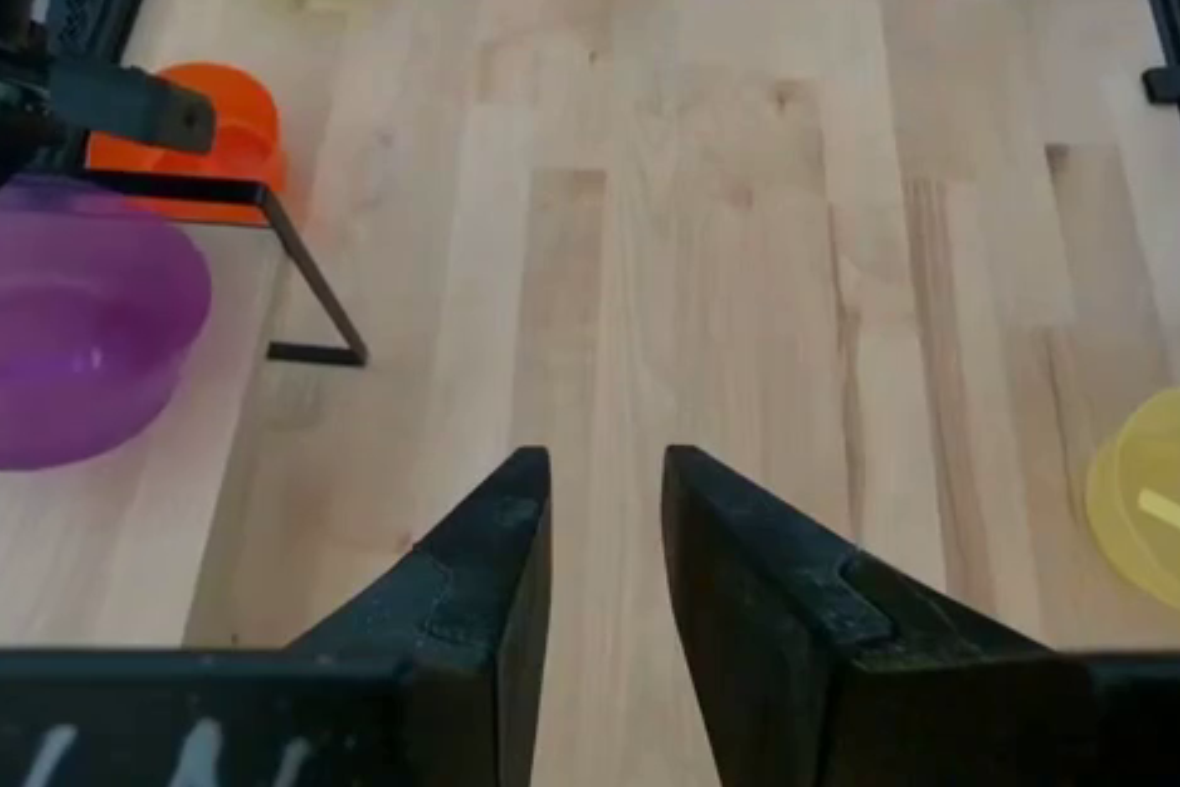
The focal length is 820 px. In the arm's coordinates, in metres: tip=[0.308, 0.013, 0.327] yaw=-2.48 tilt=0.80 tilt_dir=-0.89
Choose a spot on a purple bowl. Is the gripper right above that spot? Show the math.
Purple bowl: pixel (26, 396)
Going straight down, the gripper lands at: (579, 676)
Offset right in the image ~ -0.175 m
Offset up in the image ~ 0.067 m
Image right, in the arm's axes = (cos(yaw), sin(yaw)) = (cos(-2.48), sin(-2.48)) = (-0.789, -0.614)
Image up, in the arm's axes = (-sin(yaw), cos(yaw)) = (0.614, -0.789)
Move = offset right * image right + offset up * image up = -0.175 * (-0.789, -0.614) + 0.067 * (0.614, -0.789) = (0.179, 0.055) m
Target = tip + move = (0.308, 0.013) + (0.179, 0.055) = (0.487, 0.068) m
Distance to move = sqrt(0.179**2 + 0.055**2) = 0.187 m
Lined up (within 0.02 m)? 0.187 >= 0.02, so no
